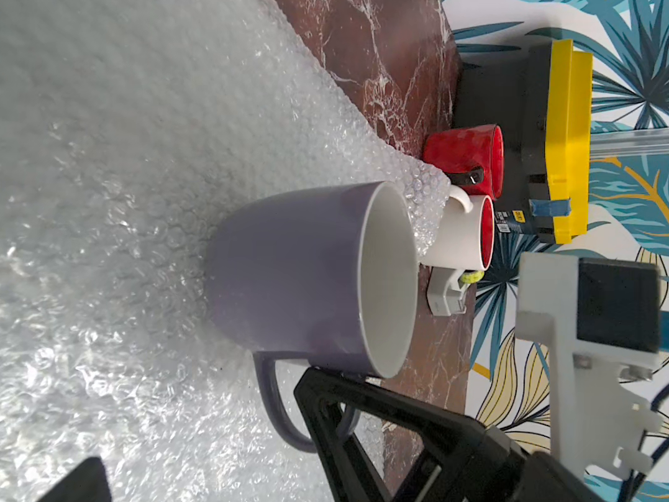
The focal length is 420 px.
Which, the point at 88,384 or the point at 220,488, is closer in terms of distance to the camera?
the point at 88,384

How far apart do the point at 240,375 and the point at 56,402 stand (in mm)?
101

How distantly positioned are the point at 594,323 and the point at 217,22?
211 mm

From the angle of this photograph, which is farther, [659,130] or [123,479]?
[659,130]

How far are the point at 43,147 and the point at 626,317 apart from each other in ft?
0.707

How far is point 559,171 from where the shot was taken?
588mm

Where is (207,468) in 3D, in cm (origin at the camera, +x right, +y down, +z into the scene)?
(-6.8, 10.9, 22.4)

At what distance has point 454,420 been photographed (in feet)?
0.521

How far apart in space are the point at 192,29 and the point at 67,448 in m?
0.180

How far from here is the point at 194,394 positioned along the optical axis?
0.701ft

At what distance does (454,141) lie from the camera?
0.518 metres

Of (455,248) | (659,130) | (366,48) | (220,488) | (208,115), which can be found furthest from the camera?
(659,130)

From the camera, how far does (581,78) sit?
1.875 feet

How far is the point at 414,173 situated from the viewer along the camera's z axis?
0.369 meters

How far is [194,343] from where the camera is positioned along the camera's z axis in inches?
8.35

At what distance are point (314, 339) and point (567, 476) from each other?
11.1cm

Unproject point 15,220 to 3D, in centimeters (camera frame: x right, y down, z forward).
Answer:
(-11.1, -1.0, 13.8)

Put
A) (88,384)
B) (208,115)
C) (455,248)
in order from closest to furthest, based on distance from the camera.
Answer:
1. (88,384)
2. (208,115)
3. (455,248)

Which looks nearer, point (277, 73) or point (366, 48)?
point (277, 73)

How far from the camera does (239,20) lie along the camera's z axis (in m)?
0.219

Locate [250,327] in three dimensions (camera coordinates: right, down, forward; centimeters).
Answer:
(-4.1, 3.4, 20.1)

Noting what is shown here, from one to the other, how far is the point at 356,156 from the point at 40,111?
0.233 m

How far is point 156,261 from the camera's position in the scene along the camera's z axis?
0.192 metres
